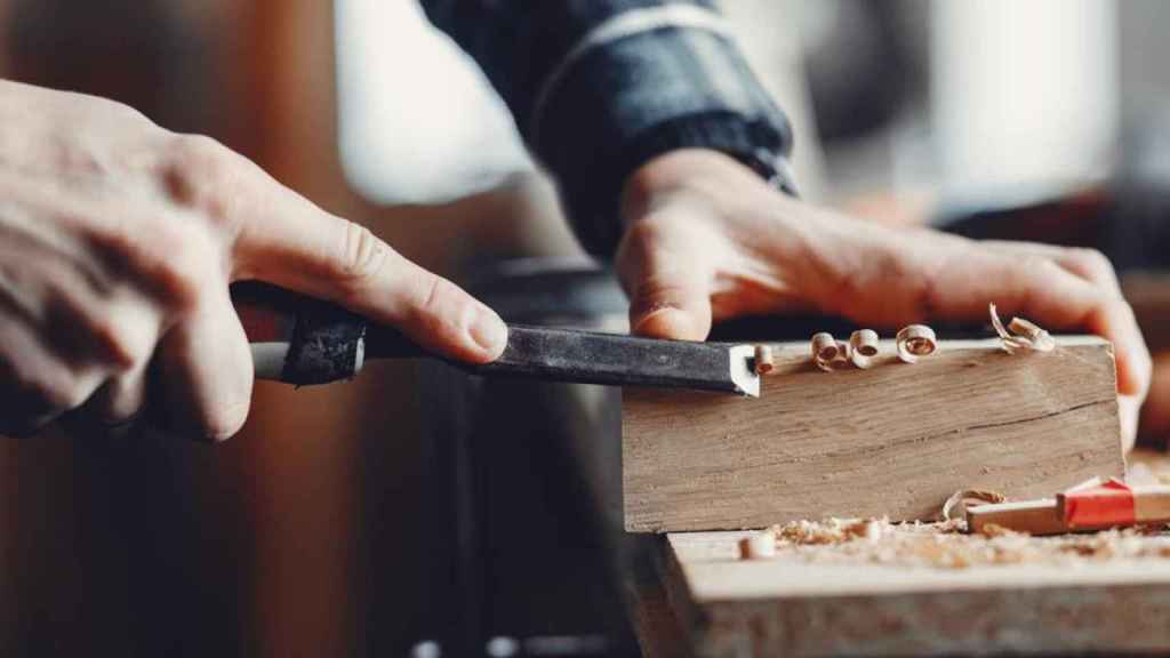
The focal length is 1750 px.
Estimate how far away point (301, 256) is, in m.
0.502
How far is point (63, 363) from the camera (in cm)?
49.4
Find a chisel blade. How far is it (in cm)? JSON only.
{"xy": [625, 360], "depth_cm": 51.6}
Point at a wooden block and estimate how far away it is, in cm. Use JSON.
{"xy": [872, 435], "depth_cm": 54.0}
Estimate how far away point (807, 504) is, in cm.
54.1
